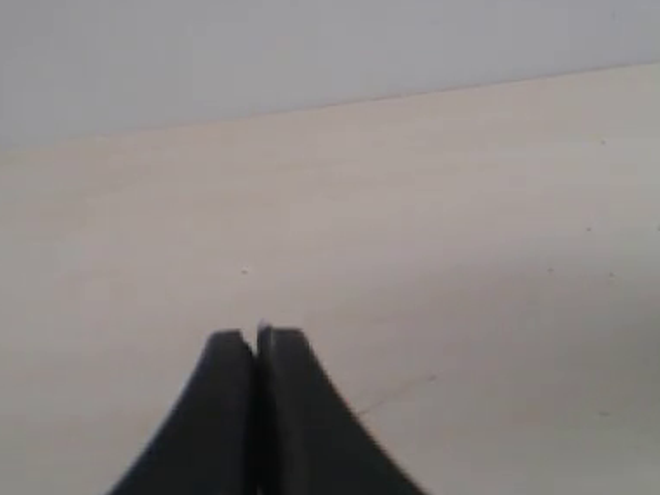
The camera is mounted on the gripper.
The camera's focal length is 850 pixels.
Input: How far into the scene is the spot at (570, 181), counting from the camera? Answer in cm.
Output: 56.5cm
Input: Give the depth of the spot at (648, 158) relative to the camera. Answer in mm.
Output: 577mm
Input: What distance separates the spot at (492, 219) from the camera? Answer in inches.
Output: 21.2in
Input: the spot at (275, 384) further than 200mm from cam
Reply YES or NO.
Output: NO
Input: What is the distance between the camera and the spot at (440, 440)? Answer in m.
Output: 0.393m
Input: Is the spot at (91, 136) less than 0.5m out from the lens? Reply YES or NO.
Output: NO
